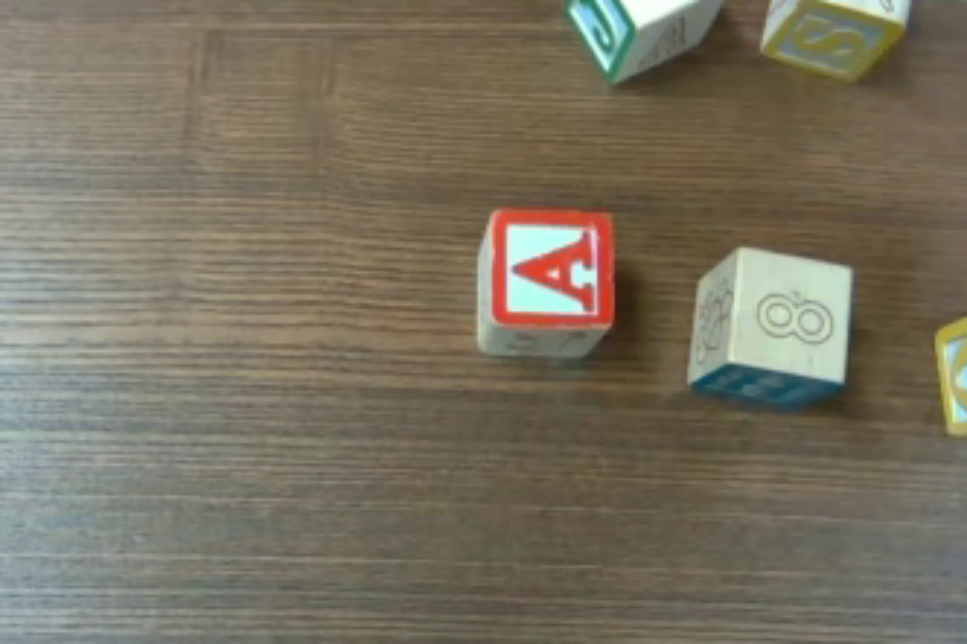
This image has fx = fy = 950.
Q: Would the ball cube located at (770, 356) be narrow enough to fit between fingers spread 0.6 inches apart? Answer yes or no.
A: No.
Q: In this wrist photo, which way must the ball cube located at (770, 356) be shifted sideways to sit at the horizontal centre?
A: Left.
